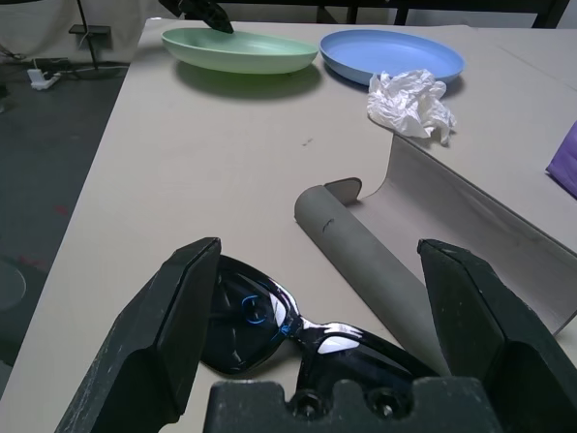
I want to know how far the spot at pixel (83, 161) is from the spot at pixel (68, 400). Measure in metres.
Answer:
1.676 metres
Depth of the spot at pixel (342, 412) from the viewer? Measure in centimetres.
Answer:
I'd estimate 5.9 centimetres.
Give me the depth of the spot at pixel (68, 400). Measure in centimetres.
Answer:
About 16.6 centimetres from the camera.
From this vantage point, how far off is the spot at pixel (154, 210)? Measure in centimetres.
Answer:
Maybe 26.9 centimetres.
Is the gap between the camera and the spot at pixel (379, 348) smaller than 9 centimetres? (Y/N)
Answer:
N
